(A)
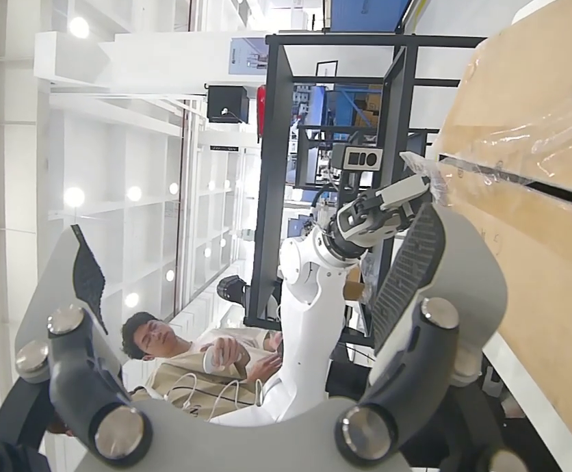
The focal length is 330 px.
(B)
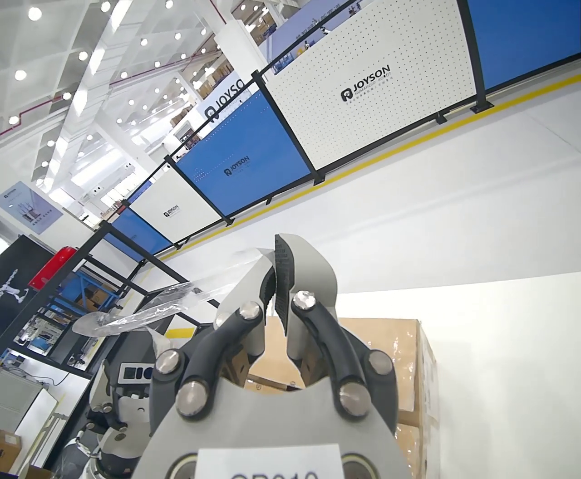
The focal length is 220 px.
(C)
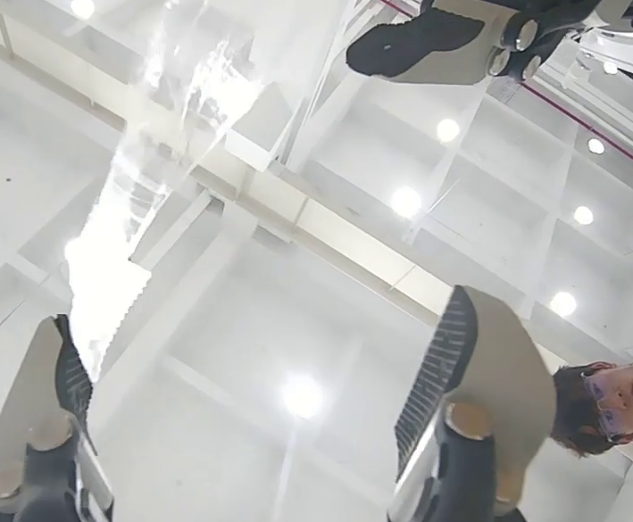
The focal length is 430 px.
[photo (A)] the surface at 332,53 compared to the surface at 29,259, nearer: the surface at 29,259
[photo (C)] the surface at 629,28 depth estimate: 0.2 meters
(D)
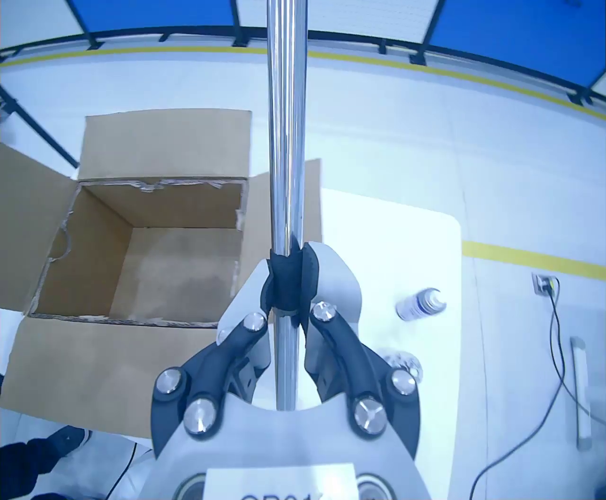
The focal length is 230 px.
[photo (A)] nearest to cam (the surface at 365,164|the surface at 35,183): the surface at 365,164
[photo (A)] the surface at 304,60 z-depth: 4.0 meters
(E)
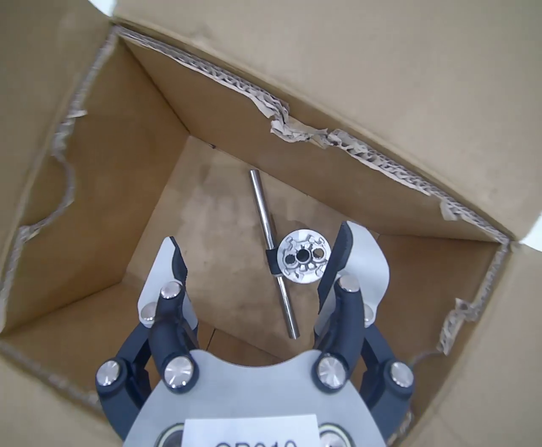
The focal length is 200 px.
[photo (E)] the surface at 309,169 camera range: 0.2 meters
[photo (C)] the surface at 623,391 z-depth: 0.8 meters
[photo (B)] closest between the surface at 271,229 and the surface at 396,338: the surface at 396,338
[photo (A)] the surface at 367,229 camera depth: 0.4 meters
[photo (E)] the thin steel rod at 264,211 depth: 0.3 meters
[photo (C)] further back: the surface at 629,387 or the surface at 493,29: the surface at 629,387
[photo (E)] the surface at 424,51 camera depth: 0.1 meters
